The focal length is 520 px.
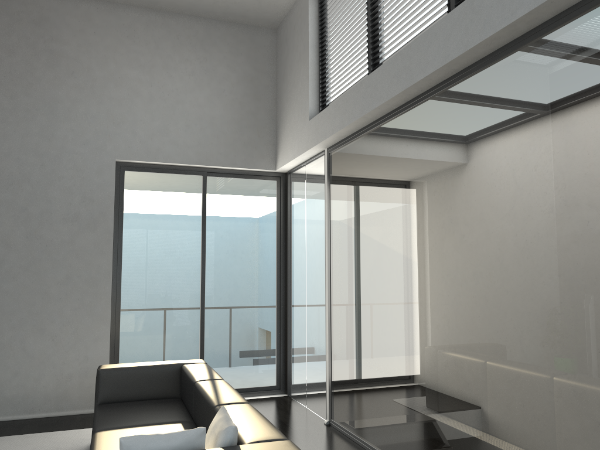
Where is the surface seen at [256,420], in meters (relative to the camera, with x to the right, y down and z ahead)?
(-0.23, 1.03, 2.73)

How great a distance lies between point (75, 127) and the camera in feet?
18.5

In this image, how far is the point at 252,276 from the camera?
6279 mm

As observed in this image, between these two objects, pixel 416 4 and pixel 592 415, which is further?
pixel 416 4

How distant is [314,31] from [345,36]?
27.3 inches

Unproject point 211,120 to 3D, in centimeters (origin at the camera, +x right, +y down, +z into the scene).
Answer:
(-105, -124, 614)

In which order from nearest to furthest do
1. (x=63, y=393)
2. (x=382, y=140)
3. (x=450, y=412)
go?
(x=450, y=412)
(x=382, y=140)
(x=63, y=393)

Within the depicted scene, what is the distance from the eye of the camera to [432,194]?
138 inches

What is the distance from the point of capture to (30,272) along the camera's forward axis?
535 centimetres

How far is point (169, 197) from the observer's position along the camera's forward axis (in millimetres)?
6001

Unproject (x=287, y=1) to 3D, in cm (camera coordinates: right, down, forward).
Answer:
(-14, -252, 586)

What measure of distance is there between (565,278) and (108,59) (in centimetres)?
521

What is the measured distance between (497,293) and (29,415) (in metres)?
4.74

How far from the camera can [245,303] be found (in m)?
6.22

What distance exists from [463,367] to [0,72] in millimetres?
5304

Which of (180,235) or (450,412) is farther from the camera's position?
(180,235)

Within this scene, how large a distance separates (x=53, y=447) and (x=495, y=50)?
14.6 feet

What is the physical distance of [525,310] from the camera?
2.68 m

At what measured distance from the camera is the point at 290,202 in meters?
6.32

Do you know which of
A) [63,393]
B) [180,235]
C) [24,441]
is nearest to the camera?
[24,441]

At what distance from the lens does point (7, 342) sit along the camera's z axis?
5.23 m

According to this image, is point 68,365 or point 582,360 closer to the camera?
point 582,360

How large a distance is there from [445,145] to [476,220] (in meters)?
0.59
